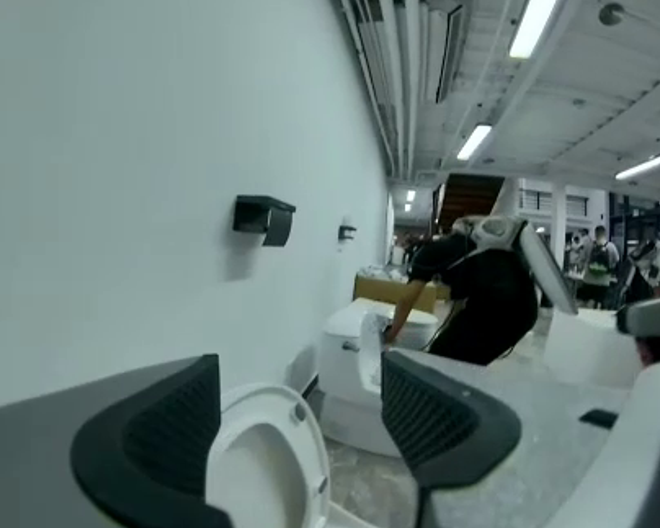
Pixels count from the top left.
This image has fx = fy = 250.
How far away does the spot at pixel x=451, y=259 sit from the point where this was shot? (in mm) Roughly 1153 millimetres from the viewpoint.
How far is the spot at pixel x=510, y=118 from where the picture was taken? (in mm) That's 2452 millimetres.
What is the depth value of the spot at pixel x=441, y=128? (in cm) Close to 317.1 centimetres.
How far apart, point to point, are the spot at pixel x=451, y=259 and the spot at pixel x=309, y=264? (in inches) About 27.4 inches, straight-line.
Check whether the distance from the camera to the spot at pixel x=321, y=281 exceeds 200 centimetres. no
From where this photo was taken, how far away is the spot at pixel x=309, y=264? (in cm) About 120.4 centimetres.
